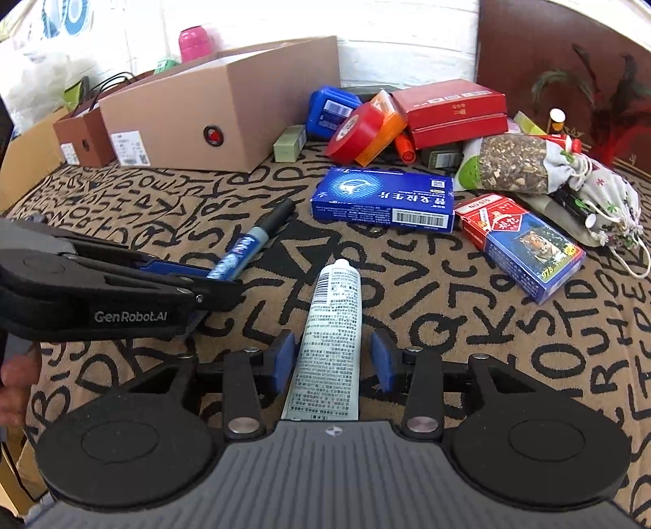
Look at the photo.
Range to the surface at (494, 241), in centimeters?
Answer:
20.0 cm
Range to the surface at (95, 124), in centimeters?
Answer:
35.4 cm
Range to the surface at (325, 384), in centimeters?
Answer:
11.7 cm
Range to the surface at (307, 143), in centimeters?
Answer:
35.8 cm
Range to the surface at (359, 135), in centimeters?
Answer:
27.2 cm
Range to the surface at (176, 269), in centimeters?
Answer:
15.8 cm
